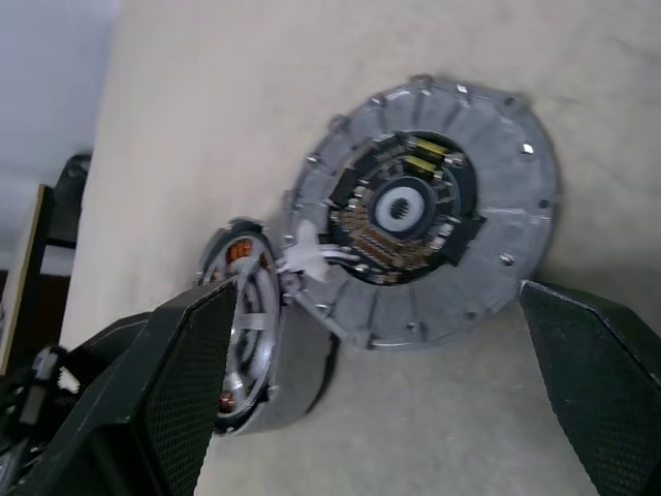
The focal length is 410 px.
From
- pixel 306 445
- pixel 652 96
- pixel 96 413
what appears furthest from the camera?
pixel 306 445

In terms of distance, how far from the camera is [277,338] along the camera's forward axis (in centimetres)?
14.1

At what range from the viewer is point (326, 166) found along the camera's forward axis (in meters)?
0.149

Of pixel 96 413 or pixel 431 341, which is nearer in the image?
pixel 96 413

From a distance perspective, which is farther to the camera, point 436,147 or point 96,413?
point 436,147

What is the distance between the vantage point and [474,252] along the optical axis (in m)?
0.109

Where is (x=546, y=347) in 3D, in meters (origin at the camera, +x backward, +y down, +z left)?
(-0.087, 0.021, -0.048)

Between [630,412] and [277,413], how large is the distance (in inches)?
4.44

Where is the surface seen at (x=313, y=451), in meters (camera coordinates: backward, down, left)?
(-0.156, 0.077, 0.004)

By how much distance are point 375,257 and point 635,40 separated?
3.42 inches

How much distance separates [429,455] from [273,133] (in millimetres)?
171

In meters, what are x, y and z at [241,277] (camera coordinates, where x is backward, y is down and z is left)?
(-0.168, 0.012, 0.034)

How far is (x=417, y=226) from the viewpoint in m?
0.121

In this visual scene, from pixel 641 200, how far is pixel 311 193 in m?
0.097

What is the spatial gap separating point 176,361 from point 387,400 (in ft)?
0.286

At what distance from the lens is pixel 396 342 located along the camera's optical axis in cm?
11.6

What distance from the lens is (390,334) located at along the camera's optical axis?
0.117m

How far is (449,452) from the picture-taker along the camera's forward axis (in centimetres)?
11.3

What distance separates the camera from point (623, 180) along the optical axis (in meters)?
0.095

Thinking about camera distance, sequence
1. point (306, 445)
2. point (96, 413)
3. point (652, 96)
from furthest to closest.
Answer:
point (306, 445) > point (652, 96) > point (96, 413)

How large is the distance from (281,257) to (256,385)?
0.047 meters

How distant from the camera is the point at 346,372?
151 millimetres
